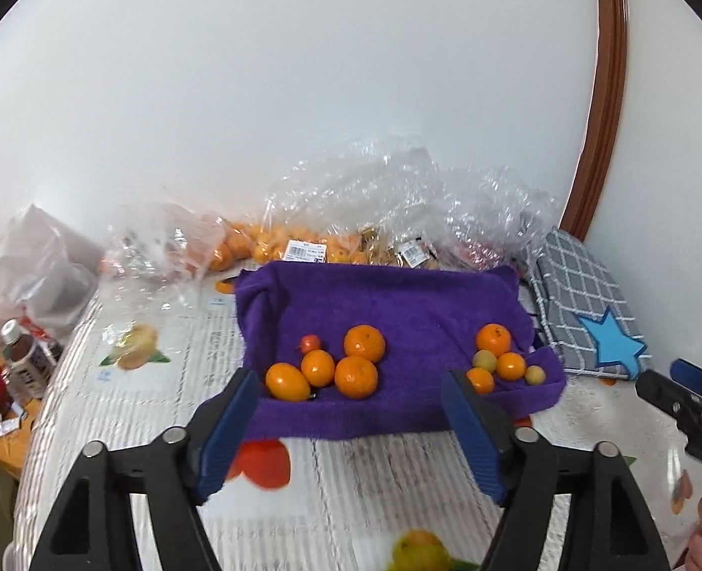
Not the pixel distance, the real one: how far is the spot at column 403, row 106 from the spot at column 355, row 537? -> About 566 millimeters apart.
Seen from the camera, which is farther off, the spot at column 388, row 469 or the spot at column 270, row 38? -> I'd go with the spot at column 270, row 38.
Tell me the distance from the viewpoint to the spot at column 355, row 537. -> Somewhere near 170 millimeters.
